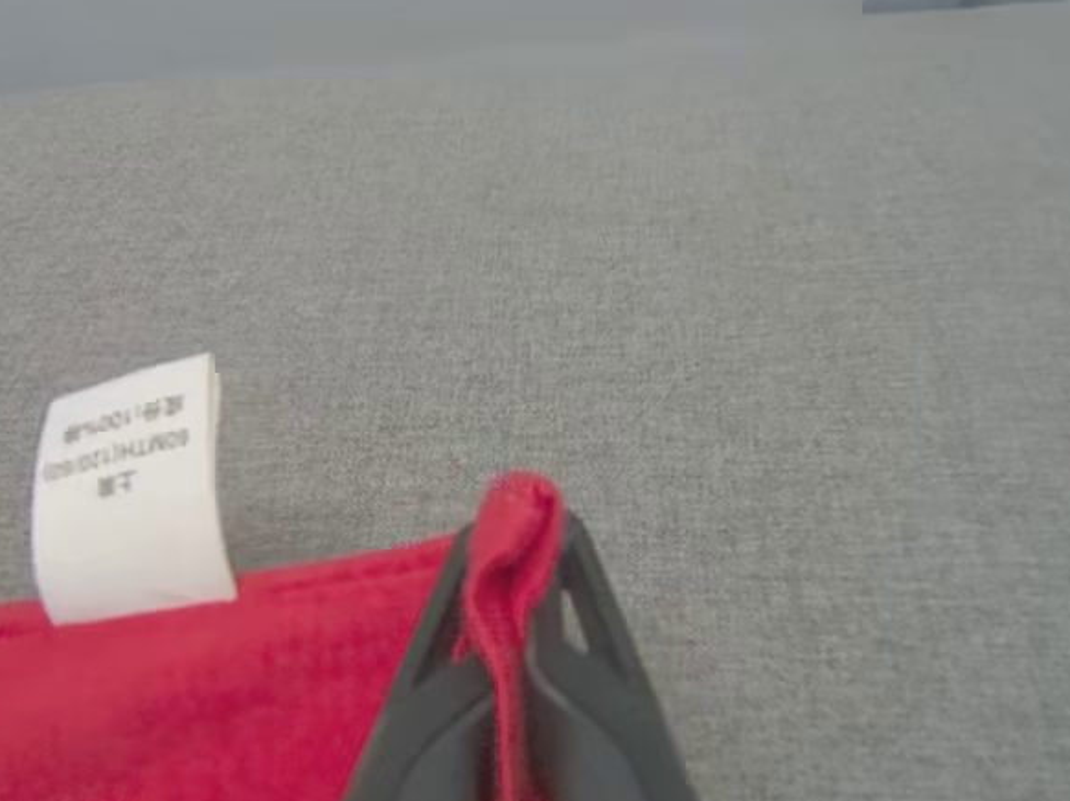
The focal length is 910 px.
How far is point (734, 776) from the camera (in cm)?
12.3
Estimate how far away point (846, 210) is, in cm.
19.6
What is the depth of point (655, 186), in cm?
21.0
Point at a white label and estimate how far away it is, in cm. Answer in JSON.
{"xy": [129, 518], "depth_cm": 11.7}
